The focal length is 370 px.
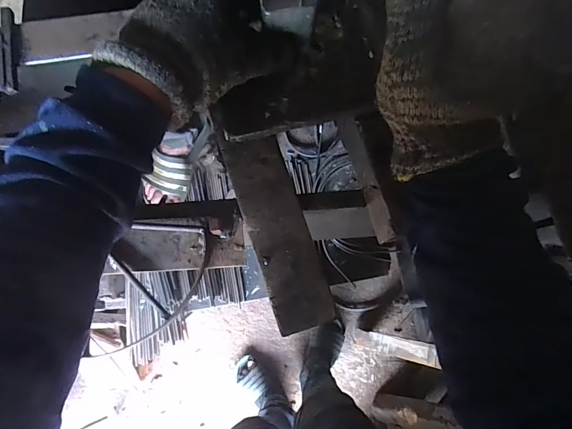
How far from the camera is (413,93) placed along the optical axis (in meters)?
0.23

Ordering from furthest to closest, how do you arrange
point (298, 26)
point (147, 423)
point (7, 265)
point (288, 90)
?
1. point (147, 423)
2. point (288, 90)
3. point (298, 26)
4. point (7, 265)

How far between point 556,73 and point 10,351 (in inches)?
19.26

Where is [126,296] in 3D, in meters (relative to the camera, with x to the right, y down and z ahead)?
(-0.385, 0.197, 0.859)

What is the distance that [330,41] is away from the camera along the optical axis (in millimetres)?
338

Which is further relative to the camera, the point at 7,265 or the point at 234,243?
the point at 234,243

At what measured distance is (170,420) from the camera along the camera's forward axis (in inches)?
45.89

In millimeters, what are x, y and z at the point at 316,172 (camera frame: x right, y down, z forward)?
(73, -107, 958)

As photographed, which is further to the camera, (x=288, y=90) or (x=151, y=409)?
(x=151, y=409)

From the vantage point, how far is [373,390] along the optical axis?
3.958 ft

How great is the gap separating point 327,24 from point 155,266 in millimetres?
268

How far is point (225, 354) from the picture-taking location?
1.22m

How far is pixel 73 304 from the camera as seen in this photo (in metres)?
0.23

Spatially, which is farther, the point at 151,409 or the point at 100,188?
the point at 151,409

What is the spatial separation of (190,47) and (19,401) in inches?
9.21

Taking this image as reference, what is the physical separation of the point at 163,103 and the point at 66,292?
0.14m

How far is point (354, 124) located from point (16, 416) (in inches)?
12.37

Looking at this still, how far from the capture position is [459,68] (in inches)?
8.30

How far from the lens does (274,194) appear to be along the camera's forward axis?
0.31 metres

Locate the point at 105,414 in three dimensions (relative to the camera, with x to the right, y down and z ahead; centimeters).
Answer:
(-58.9, 65.0, 114.4)

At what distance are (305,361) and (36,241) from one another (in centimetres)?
110.5

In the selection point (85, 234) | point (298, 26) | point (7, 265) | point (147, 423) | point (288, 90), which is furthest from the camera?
point (147, 423)

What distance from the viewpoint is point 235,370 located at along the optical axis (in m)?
1.20
